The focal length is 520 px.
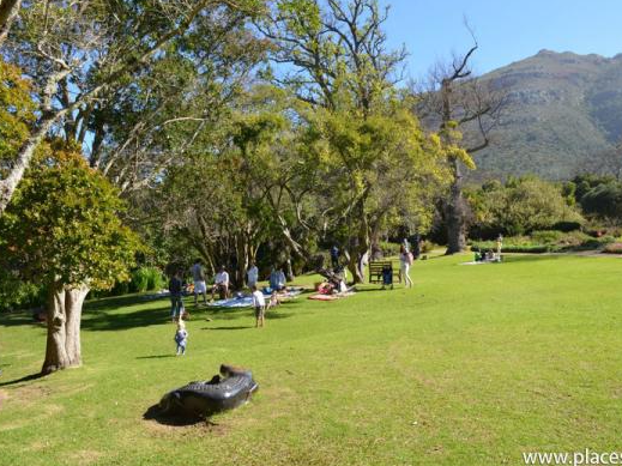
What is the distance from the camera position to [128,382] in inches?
394

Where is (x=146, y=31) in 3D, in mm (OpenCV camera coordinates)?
(-3913, -4804, 12548)

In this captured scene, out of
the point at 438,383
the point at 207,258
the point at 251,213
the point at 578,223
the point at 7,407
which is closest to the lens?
the point at 438,383

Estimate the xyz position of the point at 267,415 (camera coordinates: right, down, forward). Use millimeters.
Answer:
(-629, 2662, 7629)

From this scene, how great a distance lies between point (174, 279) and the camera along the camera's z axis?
17.7m

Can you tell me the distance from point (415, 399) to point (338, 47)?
2013 cm

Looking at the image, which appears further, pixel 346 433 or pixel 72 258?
pixel 72 258

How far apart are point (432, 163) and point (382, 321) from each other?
889 cm

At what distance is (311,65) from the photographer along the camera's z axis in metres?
24.7

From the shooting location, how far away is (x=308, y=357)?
1065 cm

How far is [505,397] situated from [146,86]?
12407 mm

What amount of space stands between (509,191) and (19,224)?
44102 mm

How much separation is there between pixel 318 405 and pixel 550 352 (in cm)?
442

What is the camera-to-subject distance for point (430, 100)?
127 feet

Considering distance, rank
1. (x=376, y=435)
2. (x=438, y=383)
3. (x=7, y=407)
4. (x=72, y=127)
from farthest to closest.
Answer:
(x=72, y=127) → (x=7, y=407) → (x=438, y=383) → (x=376, y=435)

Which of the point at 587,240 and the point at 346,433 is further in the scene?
the point at 587,240

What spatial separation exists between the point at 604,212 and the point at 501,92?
18.3 metres

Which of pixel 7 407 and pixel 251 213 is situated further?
pixel 251 213

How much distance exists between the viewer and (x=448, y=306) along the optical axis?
15.4m

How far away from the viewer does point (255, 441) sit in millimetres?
6755

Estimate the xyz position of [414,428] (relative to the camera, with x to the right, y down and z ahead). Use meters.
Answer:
(1.30, 2.47, 6.55)

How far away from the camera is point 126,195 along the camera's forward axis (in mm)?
17422

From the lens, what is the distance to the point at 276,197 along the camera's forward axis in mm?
30970
